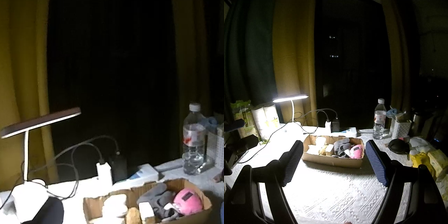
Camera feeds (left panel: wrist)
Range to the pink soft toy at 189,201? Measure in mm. ~421 mm
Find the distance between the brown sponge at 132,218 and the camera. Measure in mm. ~387 mm
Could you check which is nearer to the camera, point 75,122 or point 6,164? Point 6,164
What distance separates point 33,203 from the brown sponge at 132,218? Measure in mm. ~254 mm
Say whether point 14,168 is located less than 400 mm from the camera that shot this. Nope
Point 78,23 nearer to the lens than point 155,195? Nope
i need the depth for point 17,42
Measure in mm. ~576 mm
